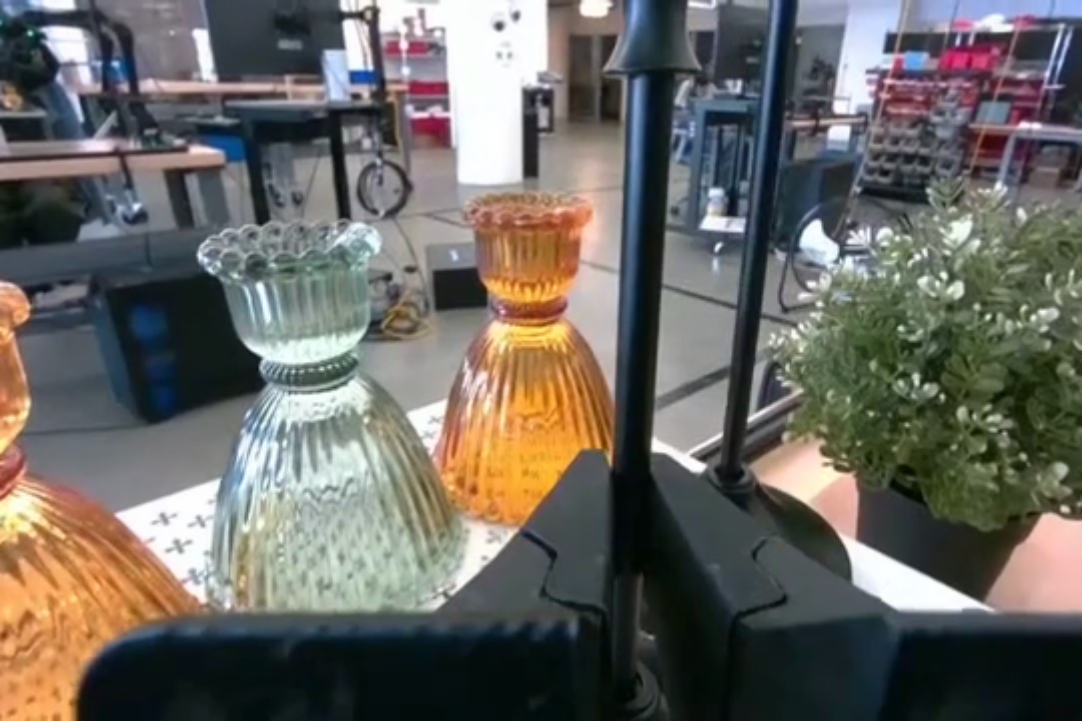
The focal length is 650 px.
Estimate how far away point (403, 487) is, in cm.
17.4
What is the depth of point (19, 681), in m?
0.113
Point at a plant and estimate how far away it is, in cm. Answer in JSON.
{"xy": [994, 377], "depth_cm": 25.6}
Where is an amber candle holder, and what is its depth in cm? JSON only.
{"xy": [531, 403], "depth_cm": 19.4}
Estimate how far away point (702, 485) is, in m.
0.091
